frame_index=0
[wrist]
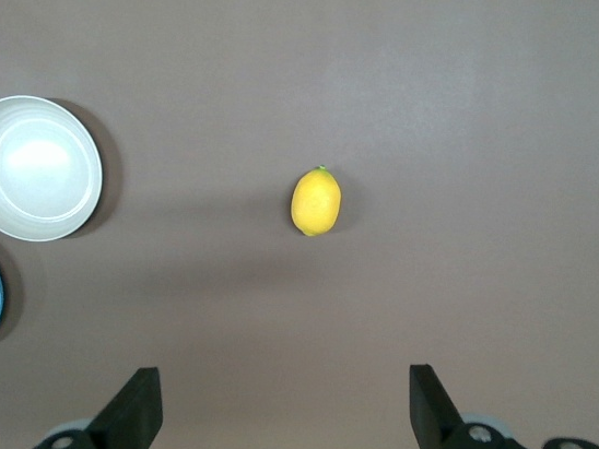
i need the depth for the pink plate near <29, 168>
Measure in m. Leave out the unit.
0.603
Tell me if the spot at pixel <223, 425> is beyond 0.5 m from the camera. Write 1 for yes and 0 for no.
1
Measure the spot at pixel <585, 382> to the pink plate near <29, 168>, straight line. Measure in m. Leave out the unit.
0.857
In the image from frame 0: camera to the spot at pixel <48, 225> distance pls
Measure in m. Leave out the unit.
0.613
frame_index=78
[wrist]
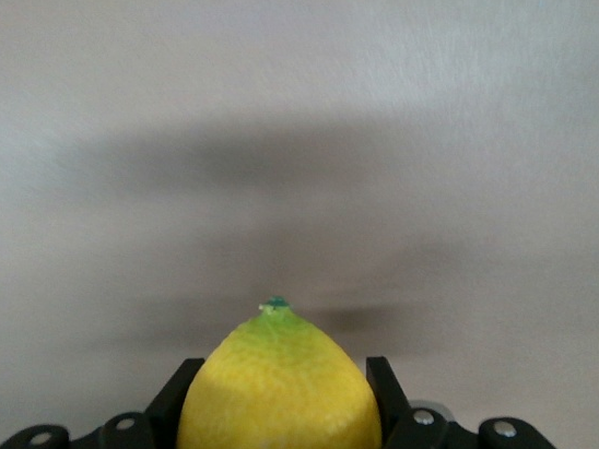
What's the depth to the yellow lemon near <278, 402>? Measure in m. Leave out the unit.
0.103
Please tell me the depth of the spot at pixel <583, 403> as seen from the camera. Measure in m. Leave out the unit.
0.185
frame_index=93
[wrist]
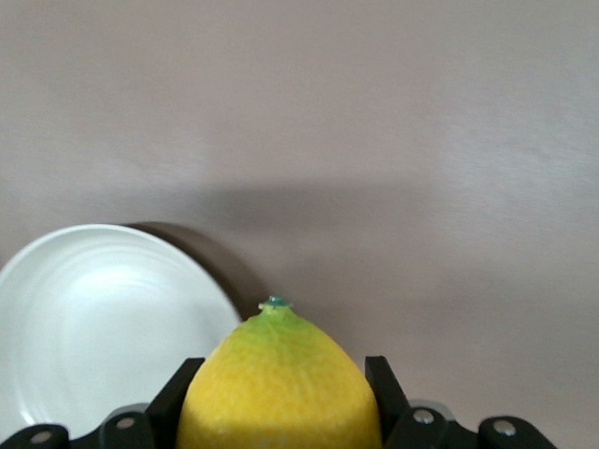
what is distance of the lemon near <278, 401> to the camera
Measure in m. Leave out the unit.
0.105
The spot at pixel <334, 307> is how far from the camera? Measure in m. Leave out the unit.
0.257
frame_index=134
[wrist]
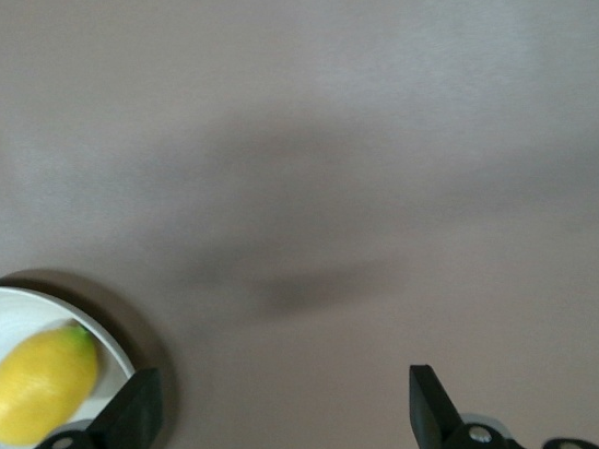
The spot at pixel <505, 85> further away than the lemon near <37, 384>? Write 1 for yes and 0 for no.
0
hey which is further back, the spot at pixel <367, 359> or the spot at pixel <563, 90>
spot at pixel <367, 359>
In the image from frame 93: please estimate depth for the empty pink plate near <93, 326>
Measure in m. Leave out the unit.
0.289
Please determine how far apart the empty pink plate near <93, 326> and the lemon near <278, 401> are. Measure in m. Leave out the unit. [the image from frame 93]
0.228
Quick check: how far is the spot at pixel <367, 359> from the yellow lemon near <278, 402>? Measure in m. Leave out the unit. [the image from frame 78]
0.056
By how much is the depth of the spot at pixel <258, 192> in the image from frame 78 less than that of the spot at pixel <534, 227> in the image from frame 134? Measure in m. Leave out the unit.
0.089
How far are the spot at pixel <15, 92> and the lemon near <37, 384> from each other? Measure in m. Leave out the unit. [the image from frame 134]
0.200
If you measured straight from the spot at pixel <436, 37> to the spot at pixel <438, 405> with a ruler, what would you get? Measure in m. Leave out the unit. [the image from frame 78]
0.159
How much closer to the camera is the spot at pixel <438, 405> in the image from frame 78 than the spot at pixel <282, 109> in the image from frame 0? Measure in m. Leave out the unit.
0.373
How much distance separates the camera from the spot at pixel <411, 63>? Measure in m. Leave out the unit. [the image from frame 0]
0.543
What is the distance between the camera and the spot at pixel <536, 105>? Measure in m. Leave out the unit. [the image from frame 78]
0.157
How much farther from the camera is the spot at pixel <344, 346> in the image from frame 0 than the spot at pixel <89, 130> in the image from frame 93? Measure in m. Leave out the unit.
0.341
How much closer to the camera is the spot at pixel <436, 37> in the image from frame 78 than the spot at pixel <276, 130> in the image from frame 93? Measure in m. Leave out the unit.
0.099
